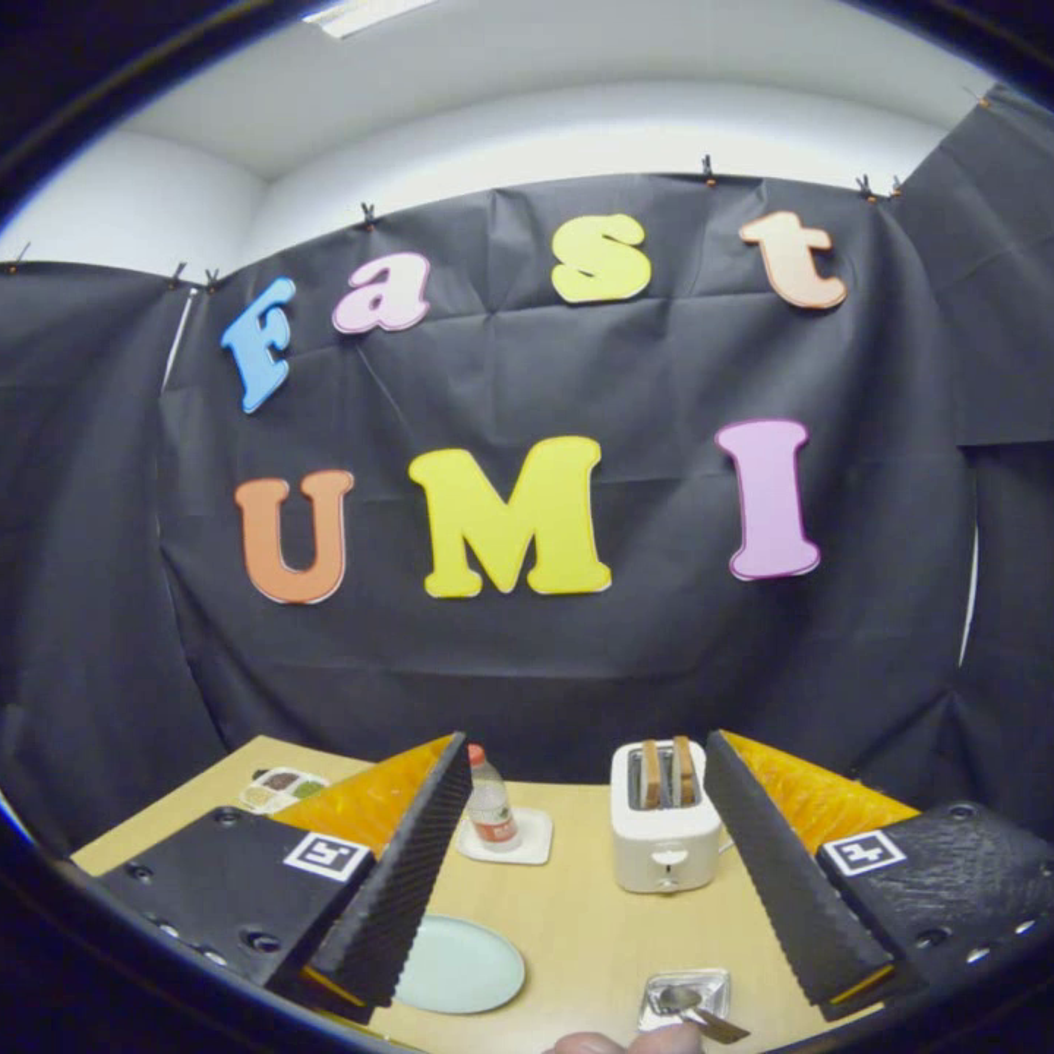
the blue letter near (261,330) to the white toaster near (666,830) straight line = 1434 millimeters.
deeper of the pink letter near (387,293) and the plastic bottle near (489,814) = The pink letter.
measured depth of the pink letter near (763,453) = 768 millimeters.
